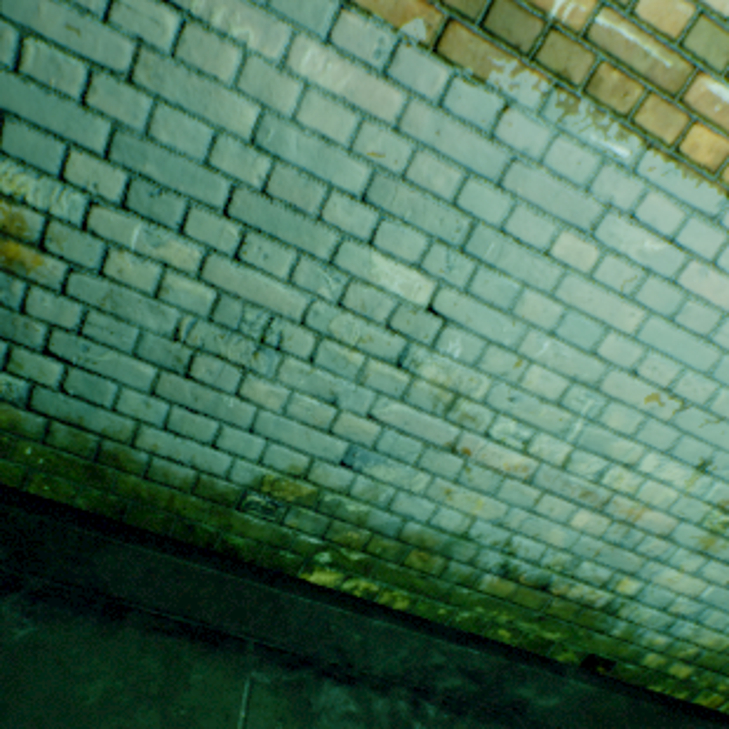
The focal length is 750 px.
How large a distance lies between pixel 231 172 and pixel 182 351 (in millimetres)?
501

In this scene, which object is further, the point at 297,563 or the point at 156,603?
the point at 297,563

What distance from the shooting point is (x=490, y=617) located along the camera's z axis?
275 centimetres

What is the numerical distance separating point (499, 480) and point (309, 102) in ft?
4.23

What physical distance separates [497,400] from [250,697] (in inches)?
49.1

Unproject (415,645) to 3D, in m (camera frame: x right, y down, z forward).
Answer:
(0.18, 1.02, 2.60)

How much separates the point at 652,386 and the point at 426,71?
118 cm

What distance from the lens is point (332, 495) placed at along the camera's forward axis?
2432mm

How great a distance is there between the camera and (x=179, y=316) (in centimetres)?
213

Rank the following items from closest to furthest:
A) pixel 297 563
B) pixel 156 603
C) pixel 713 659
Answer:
1. pixel 156 603
2. pixel 297 563
3. pixel 713 659

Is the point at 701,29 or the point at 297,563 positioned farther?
the point at 297,563

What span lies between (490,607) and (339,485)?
0.81 meters

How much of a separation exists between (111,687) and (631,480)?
1.84 metres

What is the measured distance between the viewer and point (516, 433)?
96.7 inches

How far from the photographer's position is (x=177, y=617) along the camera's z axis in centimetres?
239

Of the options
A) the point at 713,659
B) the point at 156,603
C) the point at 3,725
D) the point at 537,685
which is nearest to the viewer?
the point at 3,725

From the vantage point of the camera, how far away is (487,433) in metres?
2.44

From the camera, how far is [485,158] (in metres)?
2.11

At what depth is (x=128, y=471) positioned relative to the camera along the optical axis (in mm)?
2281

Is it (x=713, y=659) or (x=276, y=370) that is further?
(x=713, y=659)

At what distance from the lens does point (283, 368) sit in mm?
2240

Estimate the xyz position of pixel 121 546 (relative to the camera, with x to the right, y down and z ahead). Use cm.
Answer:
(-76, 57, 225)

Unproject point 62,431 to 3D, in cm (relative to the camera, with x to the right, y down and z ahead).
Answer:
(-90, 21, 220)
